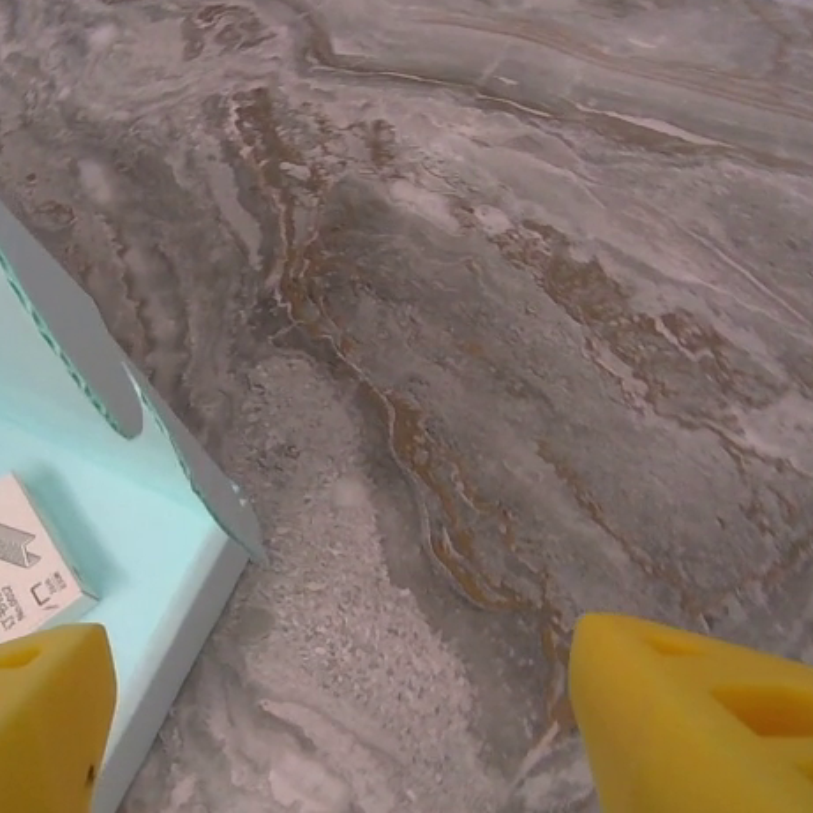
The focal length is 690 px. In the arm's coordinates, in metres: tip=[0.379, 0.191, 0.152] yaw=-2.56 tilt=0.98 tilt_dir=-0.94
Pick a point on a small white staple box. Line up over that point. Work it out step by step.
Small white staple box: pixel (23, 584)
Spot straight below the gripper: (378, 729)
Offset right in the picture ~ -0.113 m
Offset up in the picture ~ 0.043 m
Picture right, in the arm's axes = (cos(yaw), sin(yaw)) = (cos(-2.56), sin(-2.56)) = (-0.836, -0.549)
Picture up, in the arm's axes = (-sin(yaw), cos(yaw)) = (0.549, -0.836)
Move = offset right * picture right + offset up * picture up = -0.113 * (-0.836, -0.549) + 0.043 * (0.549, -0.836) = (0.118, 0.026) m
Target = tip + move = (0.379, 0.191) + (0.118, 0.026) = (0.497, 0.217) m
Distance to move = sqrt(0.118**2 + 0.026**2) = 0.121 m
Lined up already (within 0.02 m)? 0.121 >= 0.02, so no
